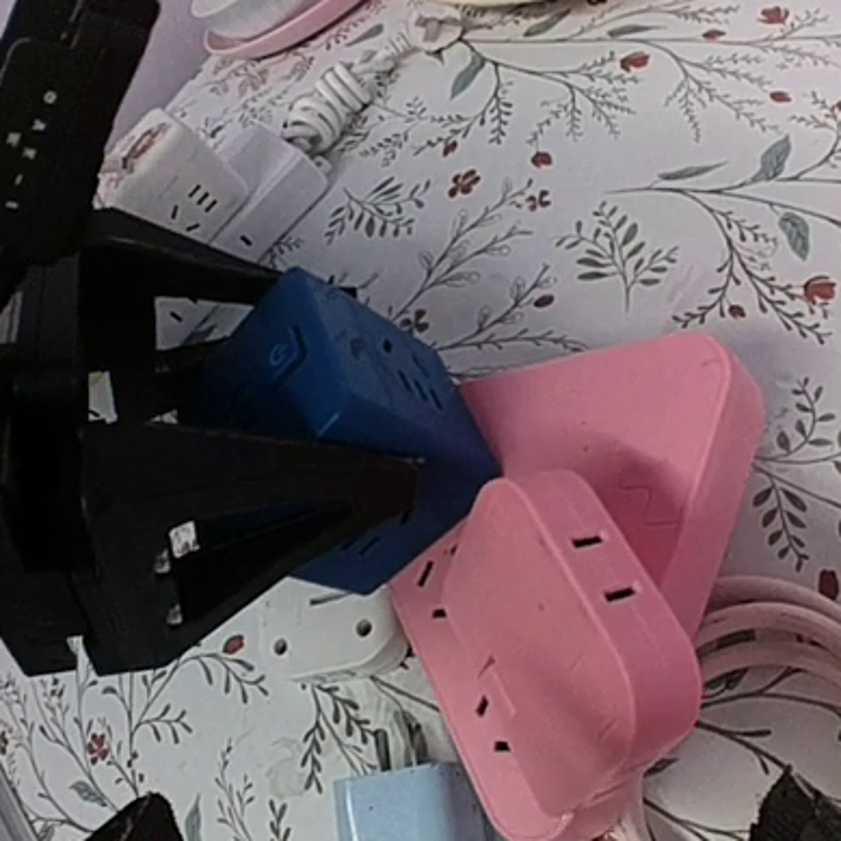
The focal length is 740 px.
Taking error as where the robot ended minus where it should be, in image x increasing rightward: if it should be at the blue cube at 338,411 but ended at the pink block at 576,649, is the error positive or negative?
positive
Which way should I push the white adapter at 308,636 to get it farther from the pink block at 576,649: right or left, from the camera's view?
left
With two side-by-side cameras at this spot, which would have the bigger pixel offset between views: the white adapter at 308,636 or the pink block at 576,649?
the pink block
